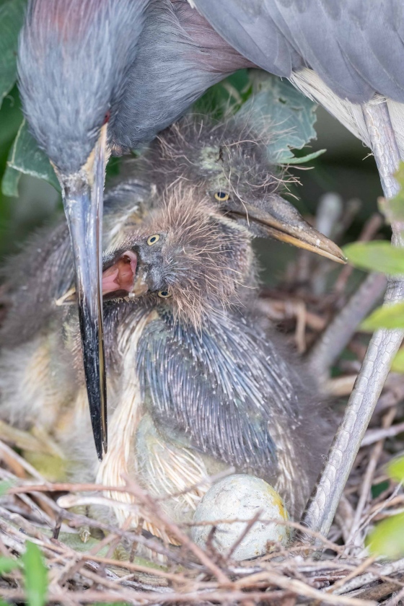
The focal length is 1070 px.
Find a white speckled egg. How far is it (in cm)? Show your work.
Pixel: (244, 508)
Edges: (193, 515), (288, 518)
Apparent span = √((288 - 193)² + (518 - 515)²) = 95 px
Physical span ≈ 3.4 cm
Distance = focal length × physical span / apparent span = 1070 × 3.4 / 95 = 38.3 cm
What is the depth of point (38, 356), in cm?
48.5
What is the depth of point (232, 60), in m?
0.438
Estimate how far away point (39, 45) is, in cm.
38.3
